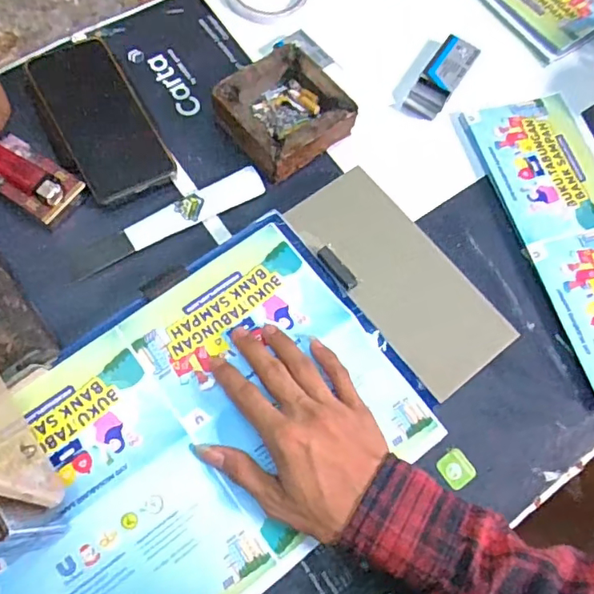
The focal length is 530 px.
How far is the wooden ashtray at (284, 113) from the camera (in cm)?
48.9
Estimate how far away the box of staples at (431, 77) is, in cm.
53.3
